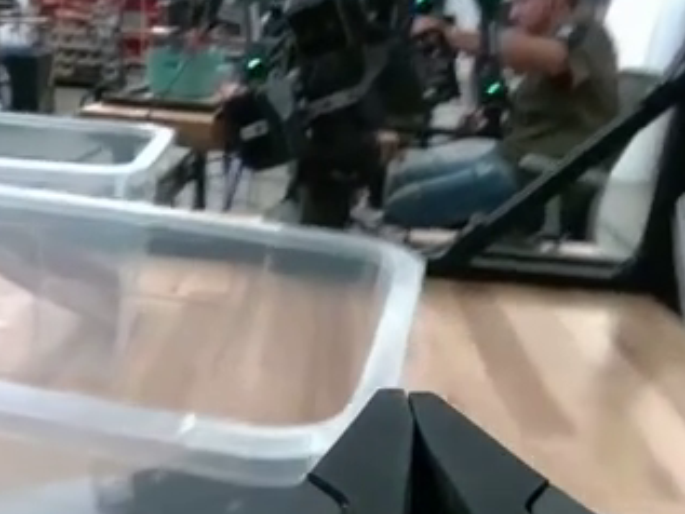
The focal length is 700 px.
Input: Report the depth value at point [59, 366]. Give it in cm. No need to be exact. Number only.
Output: 38
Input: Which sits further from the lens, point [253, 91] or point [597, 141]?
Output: point [597, 141]
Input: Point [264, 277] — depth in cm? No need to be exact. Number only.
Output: 34
